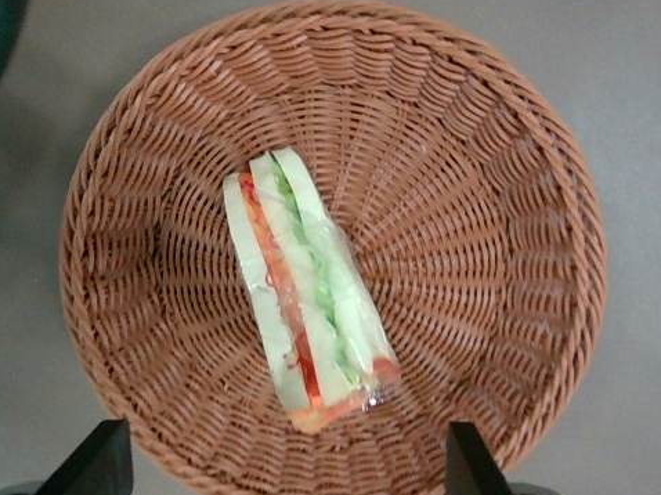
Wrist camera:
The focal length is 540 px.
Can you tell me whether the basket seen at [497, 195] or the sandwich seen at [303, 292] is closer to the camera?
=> The sandwich.
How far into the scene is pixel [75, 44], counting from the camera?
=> About 326 millimeters.
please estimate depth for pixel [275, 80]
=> About 302 millimeters.
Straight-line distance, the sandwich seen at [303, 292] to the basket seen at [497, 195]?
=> About 140 millimeters.
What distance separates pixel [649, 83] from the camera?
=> About 310 millimeters.
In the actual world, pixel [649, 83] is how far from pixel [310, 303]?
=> About 238 millimeters.
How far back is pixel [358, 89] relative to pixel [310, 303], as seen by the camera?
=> About 70 millimeters.
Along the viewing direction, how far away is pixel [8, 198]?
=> About 345 millimeters.
